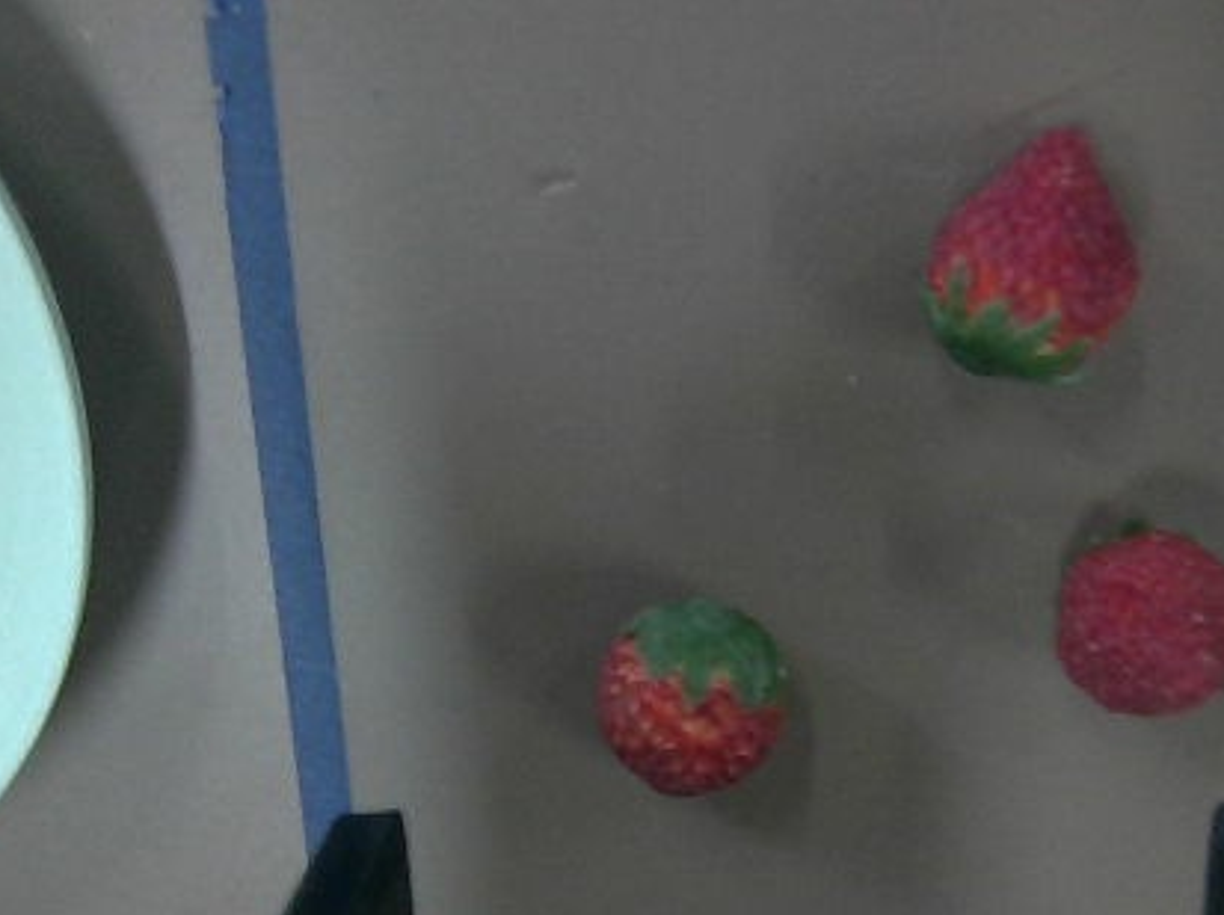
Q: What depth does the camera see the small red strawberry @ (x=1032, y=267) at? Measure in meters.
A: approx. 0.200 m
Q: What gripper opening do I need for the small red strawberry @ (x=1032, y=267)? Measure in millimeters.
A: approx. 32 mm
